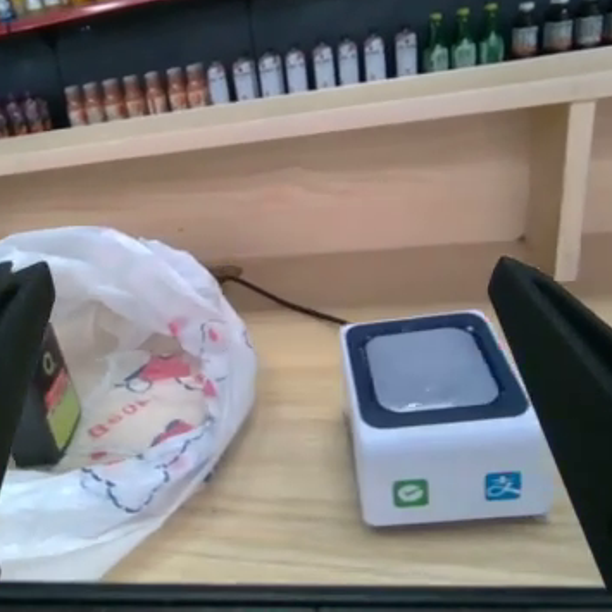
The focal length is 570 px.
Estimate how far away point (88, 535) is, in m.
0.32
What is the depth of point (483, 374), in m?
0.31
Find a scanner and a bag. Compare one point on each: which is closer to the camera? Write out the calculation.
Scanner: pixel (442, 414), depth ~ 29.4 cm
Bag: pixel (152, 407), depth ~ 44.5 cm
Depths: 29.4 < 44.5
Closer: scanner
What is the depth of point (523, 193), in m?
0.56
